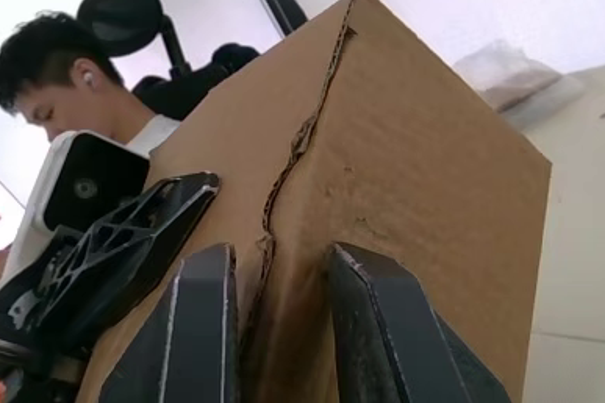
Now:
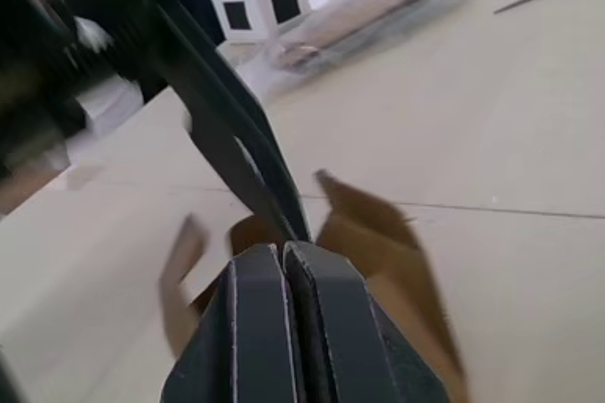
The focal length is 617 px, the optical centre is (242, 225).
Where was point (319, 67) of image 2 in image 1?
hidden
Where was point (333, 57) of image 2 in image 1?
hidden
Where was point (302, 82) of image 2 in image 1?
hidden
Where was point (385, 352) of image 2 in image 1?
on the gripper
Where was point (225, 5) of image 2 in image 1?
hidden
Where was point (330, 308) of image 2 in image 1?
on the gripper
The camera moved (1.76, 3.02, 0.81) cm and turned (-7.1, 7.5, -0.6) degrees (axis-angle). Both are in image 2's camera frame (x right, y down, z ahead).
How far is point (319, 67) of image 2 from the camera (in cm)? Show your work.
Match in image 1: hidden, so can't triangulate
Depth by eye ≈ 58.7 cm
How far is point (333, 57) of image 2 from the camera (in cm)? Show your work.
Match in image 1: hidden, so can't triangulate
Depth by eye ≈ 58.6 cm
